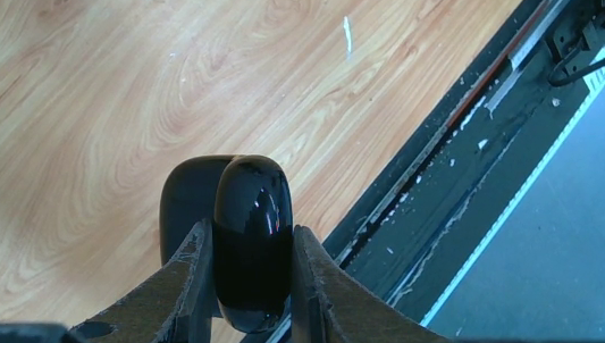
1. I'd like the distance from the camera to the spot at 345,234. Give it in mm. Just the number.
438
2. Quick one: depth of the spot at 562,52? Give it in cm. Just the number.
53.1
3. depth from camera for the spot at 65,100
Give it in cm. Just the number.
29.7
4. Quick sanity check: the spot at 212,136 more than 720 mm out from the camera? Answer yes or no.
no
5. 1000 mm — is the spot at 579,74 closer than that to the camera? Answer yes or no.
yes
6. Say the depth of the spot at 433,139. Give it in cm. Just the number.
47.3
